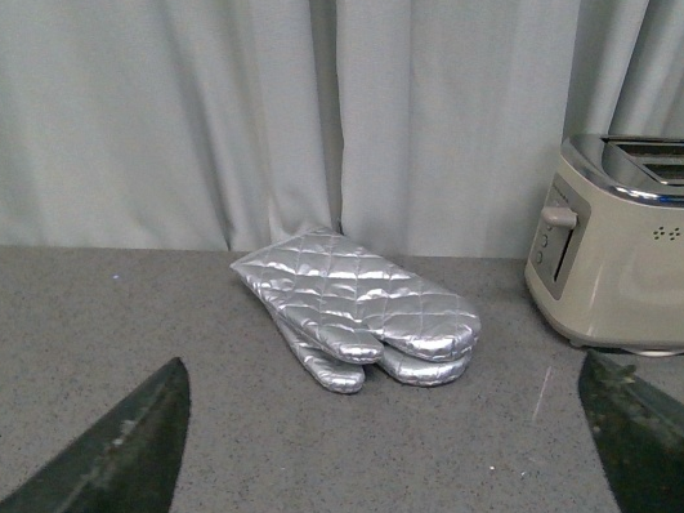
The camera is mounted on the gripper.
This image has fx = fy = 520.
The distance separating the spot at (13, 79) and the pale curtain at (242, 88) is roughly 25.4 centimeters.
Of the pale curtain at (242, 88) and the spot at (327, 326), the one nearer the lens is the spot at (327, 326).
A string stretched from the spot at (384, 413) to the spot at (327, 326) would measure 9.5 centimeters.
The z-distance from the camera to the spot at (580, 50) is 57.9 centimeters.
